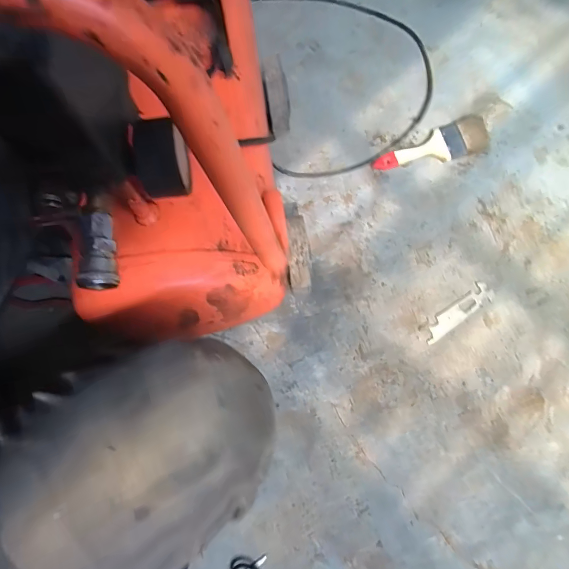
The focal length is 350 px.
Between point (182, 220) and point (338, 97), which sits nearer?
point (182, 220)

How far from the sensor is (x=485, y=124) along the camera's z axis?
62.6 centimetres

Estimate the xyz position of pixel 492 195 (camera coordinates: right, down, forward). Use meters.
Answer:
(0.358, -0.153, 0.611)

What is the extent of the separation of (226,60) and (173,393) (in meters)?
0.341

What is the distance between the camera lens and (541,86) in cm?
64.6

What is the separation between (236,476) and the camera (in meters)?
0.203

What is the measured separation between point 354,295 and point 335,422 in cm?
19.9

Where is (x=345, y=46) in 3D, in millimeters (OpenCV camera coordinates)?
(116, -451, 672)

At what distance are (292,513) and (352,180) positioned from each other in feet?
1.758

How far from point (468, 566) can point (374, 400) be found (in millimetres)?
259

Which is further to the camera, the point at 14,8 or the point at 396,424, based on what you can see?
the point at 396,424

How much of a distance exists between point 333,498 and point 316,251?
0.377 metres

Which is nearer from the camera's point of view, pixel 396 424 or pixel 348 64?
pixel 396 424

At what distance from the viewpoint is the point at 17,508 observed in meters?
0.191

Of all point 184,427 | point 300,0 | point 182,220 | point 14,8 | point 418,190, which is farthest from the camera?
point 300,0

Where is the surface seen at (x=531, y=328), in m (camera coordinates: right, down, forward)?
(0.395, 0.070, 0.565)

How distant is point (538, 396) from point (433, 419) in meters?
0.168

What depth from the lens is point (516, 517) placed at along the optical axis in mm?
512

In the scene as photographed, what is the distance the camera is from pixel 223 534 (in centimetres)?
51.1

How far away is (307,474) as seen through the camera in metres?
0.528

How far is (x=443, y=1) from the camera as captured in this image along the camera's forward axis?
2.261ft

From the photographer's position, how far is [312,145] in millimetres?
634

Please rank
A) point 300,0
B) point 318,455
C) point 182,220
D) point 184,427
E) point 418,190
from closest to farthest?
point 184,427
point 182,220
point 318,455
point 418,190
point 300,0
